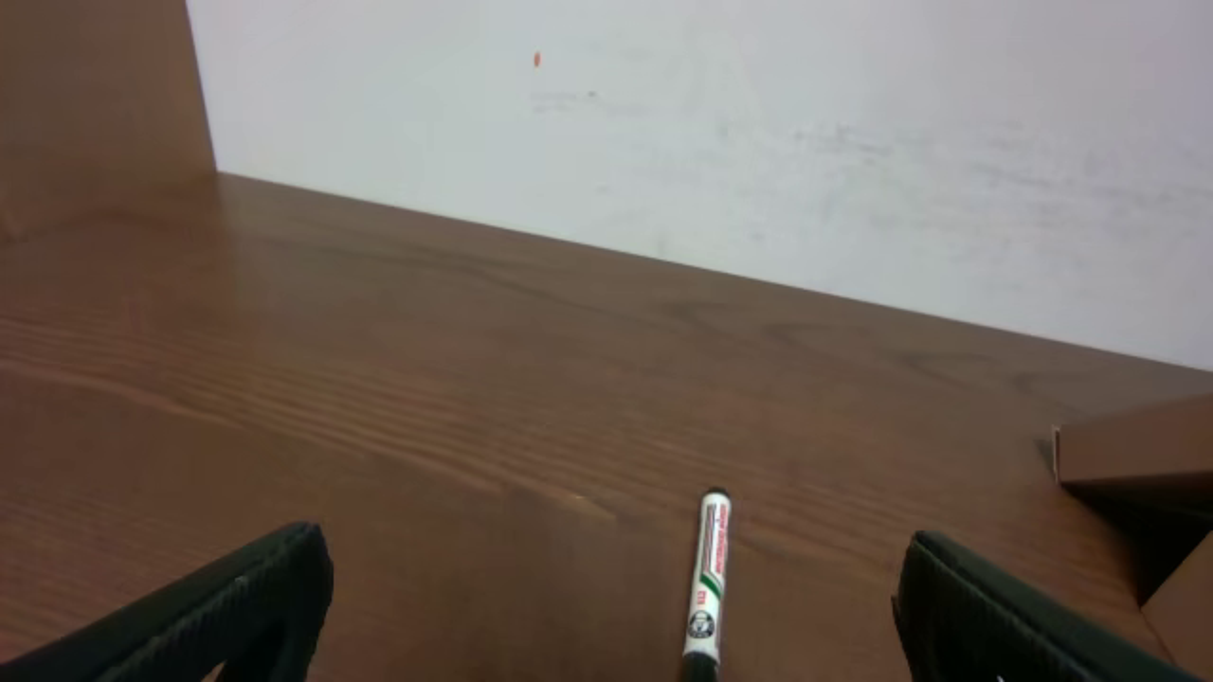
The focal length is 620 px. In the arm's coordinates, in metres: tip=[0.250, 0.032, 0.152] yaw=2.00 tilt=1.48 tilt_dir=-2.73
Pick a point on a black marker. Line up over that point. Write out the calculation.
Black marker: pixel (702, 650)
Spot straight below the gripper: below the image
Gap right in the image ≈ 0.058 m
Gap up in the image ≈ 0.086 m
Image right, in the arm's axes = (cos(yaw), sin(yaw)) = (cos(2.00), sin(2.00)) = (-0.416, 0.909)
Image up, in the arm's axes = (-sin(yaw), cos(yaw)) = (-0.909, -0.416)
Move = gap right * image right + gap up * image up = 0.058 * (-0.416, 0.909) + 0.086 * (-0.909, -0.416) = (-0.102, 0.017) m
New position = tip + move = (0.250, 0.032) + (-0.102, 0.017) = (0.148, 0.049) m
Length of the move = sqrt((-0.102)^2 + 0.017^2) = 0.103 m
Lined up before moving (within 0.02 m)? 0.103 >= 0.02, so no
